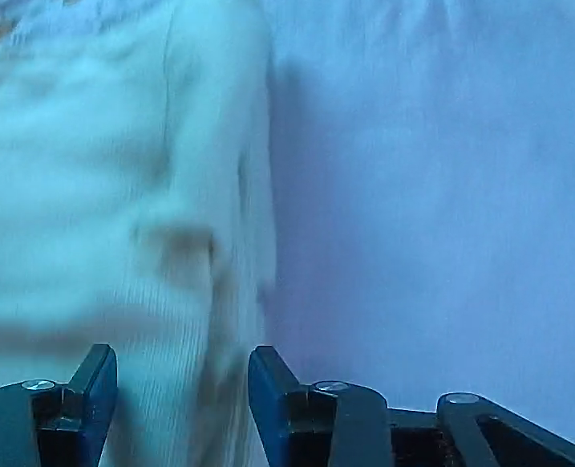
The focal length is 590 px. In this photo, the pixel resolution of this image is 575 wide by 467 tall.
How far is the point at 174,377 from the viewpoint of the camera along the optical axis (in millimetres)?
138

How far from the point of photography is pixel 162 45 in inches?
9.97

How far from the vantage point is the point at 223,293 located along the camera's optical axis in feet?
0.525

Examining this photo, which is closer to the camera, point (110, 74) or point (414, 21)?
point (110, 74)

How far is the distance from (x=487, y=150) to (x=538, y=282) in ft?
0.199

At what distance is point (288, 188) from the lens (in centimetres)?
23.9

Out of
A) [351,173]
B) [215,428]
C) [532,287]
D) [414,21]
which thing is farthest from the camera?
[414,21]

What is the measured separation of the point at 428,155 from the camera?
232 millimetres

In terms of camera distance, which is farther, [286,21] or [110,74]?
[286,21]

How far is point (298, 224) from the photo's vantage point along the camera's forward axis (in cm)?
22.8

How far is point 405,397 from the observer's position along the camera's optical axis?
0.583 feet

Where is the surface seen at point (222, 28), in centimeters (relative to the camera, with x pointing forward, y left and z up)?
(25.0, 2.6, 8.9)

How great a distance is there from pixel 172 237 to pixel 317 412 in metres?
0.078

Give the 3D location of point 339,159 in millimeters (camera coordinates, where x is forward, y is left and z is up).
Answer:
(242, -21, 30)

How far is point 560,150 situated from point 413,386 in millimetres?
110

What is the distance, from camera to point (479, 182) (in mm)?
218

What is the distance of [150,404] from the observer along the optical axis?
0.135 metres

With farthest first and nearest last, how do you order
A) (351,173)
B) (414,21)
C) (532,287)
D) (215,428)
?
(414,21) > (351,173) > (532,287) > (215,428)

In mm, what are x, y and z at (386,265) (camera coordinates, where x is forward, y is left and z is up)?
(208, -35, -11)

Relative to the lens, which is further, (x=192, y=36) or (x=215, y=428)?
(x=192, y=36)

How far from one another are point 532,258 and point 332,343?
7.4 centimetres

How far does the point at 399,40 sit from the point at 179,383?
0.672 feet

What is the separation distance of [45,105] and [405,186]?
158mm
